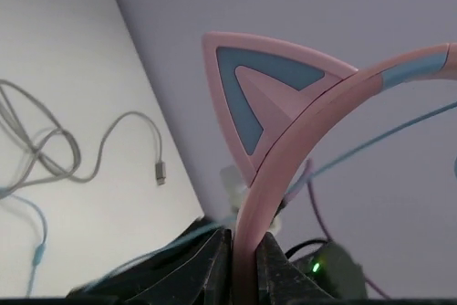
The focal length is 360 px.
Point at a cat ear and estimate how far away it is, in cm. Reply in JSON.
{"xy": [264, 78], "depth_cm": 11.8}
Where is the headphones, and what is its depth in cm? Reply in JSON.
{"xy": [280, 92], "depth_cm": 11.9}
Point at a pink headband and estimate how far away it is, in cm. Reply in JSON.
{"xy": [295, 117], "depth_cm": 12.0}
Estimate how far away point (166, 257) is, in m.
0.289
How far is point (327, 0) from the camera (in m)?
0.669
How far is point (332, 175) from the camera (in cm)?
74.4
